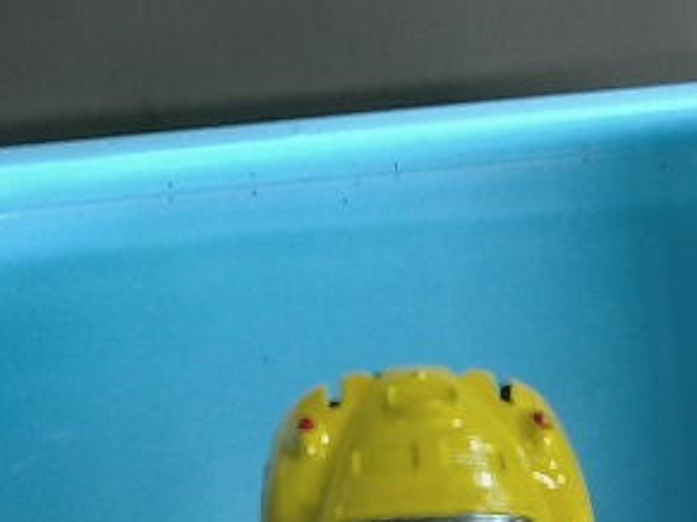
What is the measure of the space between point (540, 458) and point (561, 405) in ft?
0.557

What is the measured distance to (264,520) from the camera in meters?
0.157

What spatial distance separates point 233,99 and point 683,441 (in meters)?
0.161

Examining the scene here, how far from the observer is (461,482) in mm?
145

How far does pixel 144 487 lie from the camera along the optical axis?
0.319 m

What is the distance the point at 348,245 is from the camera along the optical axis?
31.6 centimetres

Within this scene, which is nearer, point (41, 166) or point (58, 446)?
point (41, 166)

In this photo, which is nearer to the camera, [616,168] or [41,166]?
[41,166]

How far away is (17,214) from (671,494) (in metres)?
0.201

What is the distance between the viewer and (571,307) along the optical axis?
31.8 cm

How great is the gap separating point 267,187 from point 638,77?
0.111 meters

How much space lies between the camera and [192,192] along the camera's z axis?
31.4 centimetres

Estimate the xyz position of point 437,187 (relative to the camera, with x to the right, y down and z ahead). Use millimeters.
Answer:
(25, -21, 315)

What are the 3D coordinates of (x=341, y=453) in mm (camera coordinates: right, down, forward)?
(-1, 26, 153)

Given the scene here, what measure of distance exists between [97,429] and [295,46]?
123mm

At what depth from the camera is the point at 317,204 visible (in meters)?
0.315

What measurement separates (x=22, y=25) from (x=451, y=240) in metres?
0.138

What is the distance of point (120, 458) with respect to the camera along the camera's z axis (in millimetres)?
319

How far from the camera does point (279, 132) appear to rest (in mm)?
215

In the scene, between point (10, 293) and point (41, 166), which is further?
point (10, 293)

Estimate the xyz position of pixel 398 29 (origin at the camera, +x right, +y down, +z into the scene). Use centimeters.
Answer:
(1.5, -6.7, 31.5)
